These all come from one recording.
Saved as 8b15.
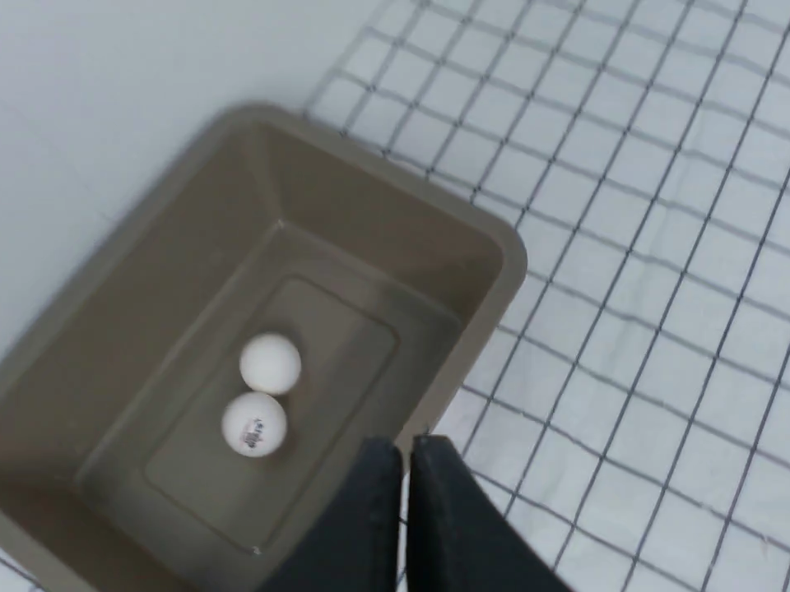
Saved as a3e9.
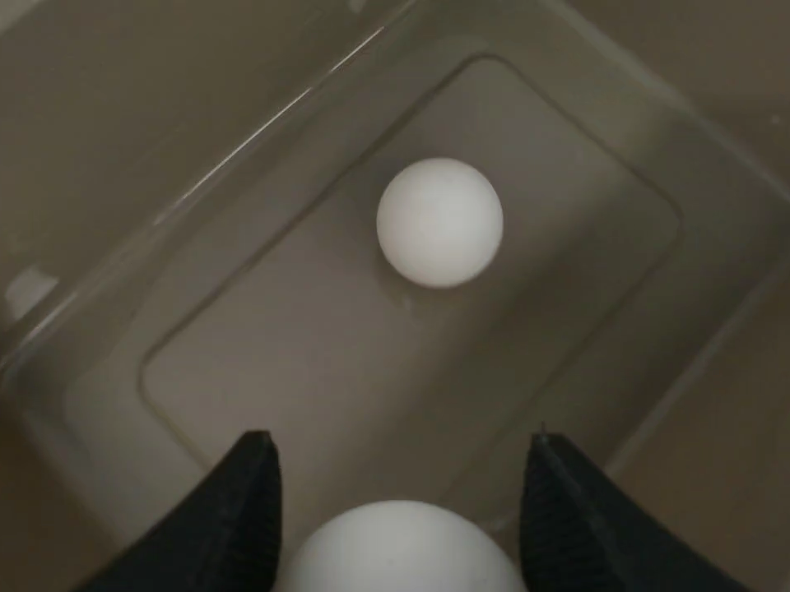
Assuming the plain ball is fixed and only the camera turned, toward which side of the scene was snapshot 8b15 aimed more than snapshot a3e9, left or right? right
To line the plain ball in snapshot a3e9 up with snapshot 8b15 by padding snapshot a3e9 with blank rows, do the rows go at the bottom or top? top
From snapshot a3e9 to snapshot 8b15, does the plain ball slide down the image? yes
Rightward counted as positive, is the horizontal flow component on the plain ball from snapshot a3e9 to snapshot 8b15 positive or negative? negative
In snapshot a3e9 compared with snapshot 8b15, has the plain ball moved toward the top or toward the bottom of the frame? toward the top
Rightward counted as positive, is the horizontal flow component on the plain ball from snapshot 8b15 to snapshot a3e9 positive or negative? positive
